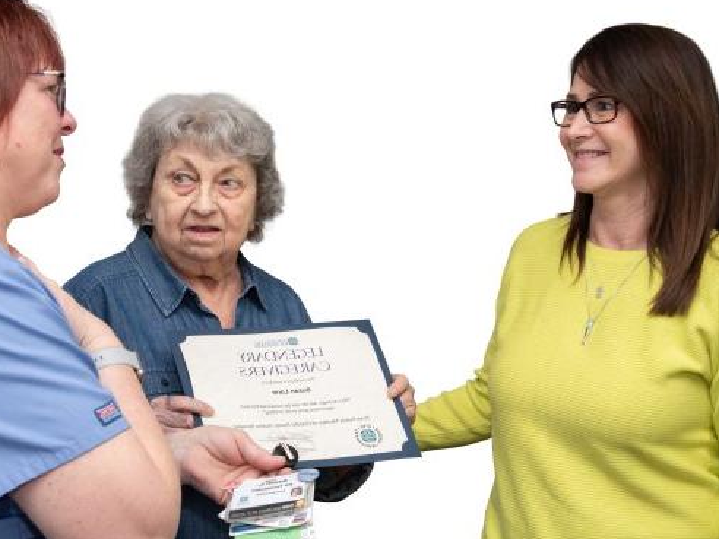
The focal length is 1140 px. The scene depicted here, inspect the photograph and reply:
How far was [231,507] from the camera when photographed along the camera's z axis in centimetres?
250

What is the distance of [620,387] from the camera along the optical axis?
8.78 ft

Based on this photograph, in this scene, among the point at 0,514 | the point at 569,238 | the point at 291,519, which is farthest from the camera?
the point at 569,238

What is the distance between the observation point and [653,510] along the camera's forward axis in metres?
2.72

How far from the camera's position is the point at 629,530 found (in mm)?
2716

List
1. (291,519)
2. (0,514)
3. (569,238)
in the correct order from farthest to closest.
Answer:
(569,238)
(291,519)
(0,514)

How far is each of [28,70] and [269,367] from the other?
113 cm

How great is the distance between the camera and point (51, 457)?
1848 mm

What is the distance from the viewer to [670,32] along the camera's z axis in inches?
112

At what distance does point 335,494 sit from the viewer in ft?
10.2

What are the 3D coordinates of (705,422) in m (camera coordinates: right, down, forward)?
(0.80, 0.35, 2.67)

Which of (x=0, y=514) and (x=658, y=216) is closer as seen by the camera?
(x=0, y=514)

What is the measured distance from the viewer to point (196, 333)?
9.40ft

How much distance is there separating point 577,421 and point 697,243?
51 centimetres

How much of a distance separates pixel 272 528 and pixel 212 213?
85 centimetres

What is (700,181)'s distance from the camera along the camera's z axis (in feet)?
9.12

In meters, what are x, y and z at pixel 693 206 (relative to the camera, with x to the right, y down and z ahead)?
(0.80, -0.15, 2.77)

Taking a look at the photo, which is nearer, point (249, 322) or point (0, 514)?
point (0, 514)

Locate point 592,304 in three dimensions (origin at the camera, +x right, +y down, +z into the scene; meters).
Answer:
(0.57, 0.09, 2.84)

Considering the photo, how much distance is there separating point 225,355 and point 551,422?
2.68 feet

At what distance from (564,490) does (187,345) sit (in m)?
0.99

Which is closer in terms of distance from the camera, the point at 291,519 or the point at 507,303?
the point at 291,519

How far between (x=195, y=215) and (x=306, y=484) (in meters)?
0.78
